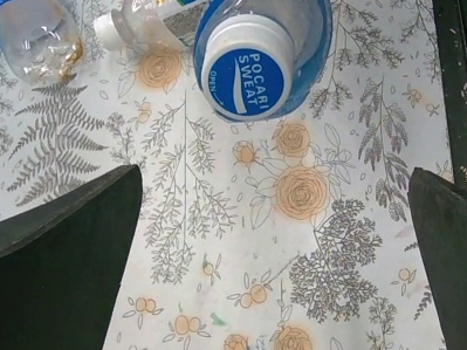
How far is the bottle at [38, 34] from the end of the gripper fingers in centimeters?
Approx. 32.5 cm.
Are my fingertips within 8 cm of the white cap at [248, 60]? Yes or no?
Yes.
